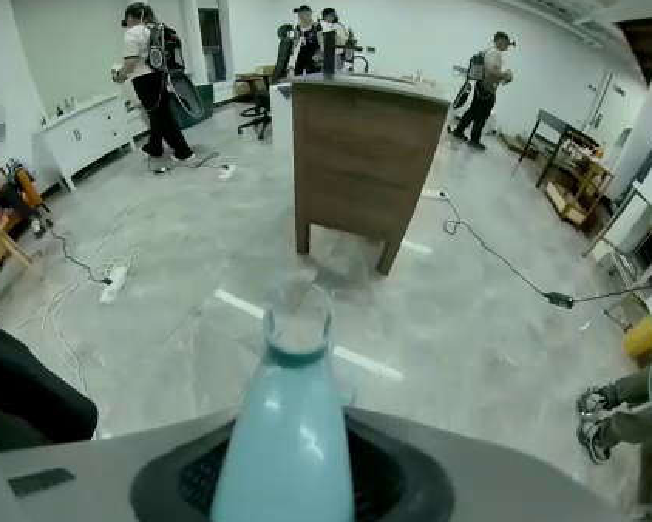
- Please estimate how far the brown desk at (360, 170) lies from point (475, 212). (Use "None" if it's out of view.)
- About 1338 mm.
